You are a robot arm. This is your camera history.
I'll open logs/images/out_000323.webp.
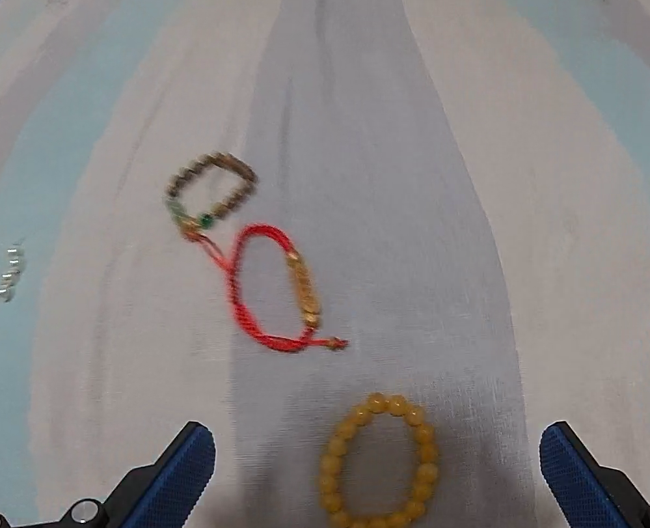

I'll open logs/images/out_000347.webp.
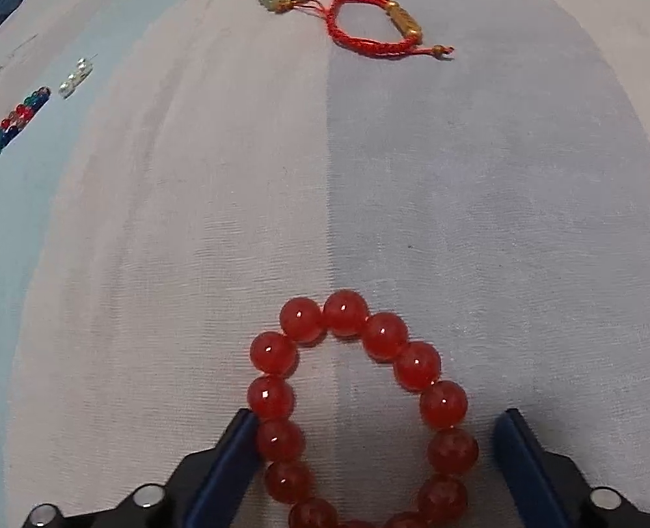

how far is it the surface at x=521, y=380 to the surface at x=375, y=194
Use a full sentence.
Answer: The 3D distance between the surface at x=521, y=380 and the surface at x=375, y=194 comes to 3.1 inches.
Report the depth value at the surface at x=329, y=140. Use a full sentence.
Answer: The surface at x=329, y=140 has a depth from the camera of 6.1 inches.
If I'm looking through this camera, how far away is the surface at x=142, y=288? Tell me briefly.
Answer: The scene depth at the surface at x=142, y=288 is 5.5 inches.
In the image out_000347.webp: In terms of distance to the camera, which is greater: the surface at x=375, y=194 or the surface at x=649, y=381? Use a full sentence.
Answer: Between the surface at x=375, y=194 and the surface at x=649, y=381, the greater distance from the camera belongs to the surface at x=375, y=194.
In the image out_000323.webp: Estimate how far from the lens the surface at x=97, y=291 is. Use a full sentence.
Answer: From the lens, the surface at x=97, y=291 is about 9.0 inches away.
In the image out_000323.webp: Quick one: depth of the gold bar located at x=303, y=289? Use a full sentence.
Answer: The gold bar located at x=303, y=289 has a depth from the camera of 8.4 inches.
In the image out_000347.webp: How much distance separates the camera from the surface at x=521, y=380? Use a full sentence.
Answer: The distance between the lens and the surface at x=521, y=380 is 4.0 inches.
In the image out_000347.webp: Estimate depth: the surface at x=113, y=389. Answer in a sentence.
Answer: The distance from the camera to the surface at x=113, y=389 comes out to 4.8 inches.
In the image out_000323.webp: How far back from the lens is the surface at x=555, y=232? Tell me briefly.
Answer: The depth of the surface at x=555, y=232 is 8.5 inches.
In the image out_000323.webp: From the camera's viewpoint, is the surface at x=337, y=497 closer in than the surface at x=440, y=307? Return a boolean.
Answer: True
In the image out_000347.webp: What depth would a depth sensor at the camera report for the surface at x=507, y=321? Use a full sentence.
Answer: From the lens, the surface at x=507, y=321 is about 4.3 inches away.
